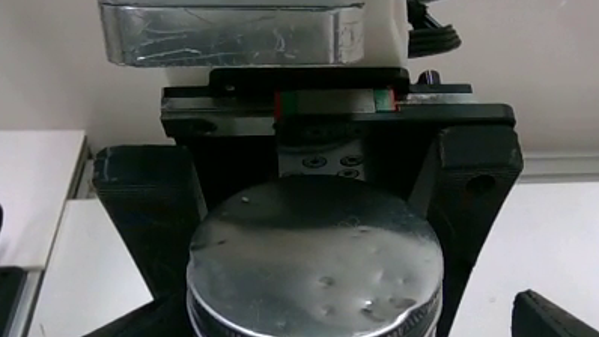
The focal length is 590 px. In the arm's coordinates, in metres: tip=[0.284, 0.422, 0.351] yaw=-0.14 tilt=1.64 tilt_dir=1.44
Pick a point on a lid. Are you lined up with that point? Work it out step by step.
Lid: at (315, 273)
Spot straight below the gripper: (354, 303)
Gap right in the image ≈ -0.010 m
Gap up in the image ≈ -0.008 m (measured parallel to the ground, though from here the point appears above the landing spot)
Image right, in the arm's axes = (cos(yaw), sin(yaw)) = (cos(-0.14), sin(-0.14)) = (0.990, -0.140)
Image up, in the arm's axes = (-sin(yaw), cos(yaw)) = (0.140, 0.990)
Move = gap right × image right + gap up × image up = -0.010 × (0.990, -0.140) + (-0.008) × (0.140, 0.990) = (-0.011, -0.007) m
New position = tip + move = (0.284, 0.422) + (-0.011, -0.007) = (0.273, 0.415) m
Distance to move = √((-0.011)² + (-0.007)²) = 0.013 m
Lined up (within 0.02 m)? 0.013 < 0.02, so yes
